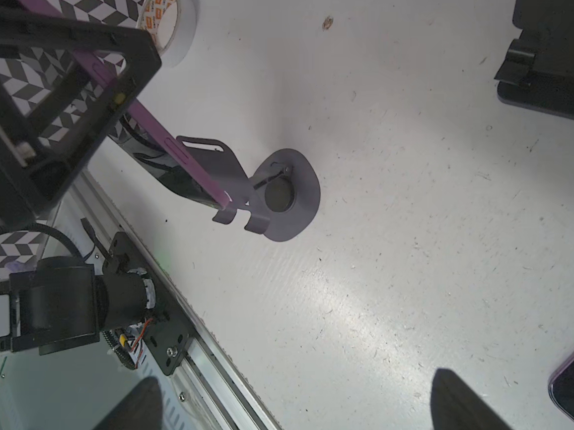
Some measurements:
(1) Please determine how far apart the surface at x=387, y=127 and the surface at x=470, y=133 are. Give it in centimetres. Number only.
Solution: 6.1
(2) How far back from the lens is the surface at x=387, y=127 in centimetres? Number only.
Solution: 27.5
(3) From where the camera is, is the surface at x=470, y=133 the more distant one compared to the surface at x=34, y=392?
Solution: no
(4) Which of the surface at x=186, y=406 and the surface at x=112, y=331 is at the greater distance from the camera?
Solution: surface at x=112, y=331
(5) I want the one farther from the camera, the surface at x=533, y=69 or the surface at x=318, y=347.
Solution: surface at x=318, y=347
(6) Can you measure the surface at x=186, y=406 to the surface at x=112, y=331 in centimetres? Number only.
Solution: 16.5
